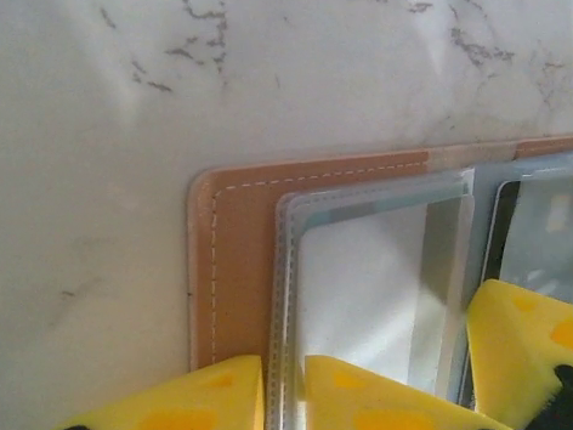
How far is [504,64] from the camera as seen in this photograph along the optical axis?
0.125 metres

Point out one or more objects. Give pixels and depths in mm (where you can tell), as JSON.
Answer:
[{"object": "card holder", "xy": [236, 259], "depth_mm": 84}, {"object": "clear grey-blue sleeve", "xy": [363, 284]}]

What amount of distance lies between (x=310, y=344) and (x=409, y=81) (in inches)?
2.35

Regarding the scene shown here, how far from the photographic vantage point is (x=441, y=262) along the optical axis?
124 mm

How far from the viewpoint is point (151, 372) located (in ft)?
0.263

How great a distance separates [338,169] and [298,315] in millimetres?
30

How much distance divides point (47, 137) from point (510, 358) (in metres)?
0.103

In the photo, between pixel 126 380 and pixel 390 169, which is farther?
pixel 390 169

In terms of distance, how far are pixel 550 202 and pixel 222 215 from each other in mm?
114

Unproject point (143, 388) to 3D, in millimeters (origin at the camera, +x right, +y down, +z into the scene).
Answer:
(-25, 30, 80)

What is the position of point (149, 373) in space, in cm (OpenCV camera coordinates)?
(-2.4, 2.7, 8.0)

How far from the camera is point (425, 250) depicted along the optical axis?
119mm

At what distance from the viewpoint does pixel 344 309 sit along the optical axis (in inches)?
4.14

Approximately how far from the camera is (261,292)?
89 millimetres

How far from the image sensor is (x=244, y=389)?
0.246 feet

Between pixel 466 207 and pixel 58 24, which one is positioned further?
pixel 466 207

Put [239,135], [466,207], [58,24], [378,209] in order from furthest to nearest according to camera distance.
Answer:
1. [466,207]
2. [378,209]
3. [239,135]
4. [58,24]

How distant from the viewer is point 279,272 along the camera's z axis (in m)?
0.089
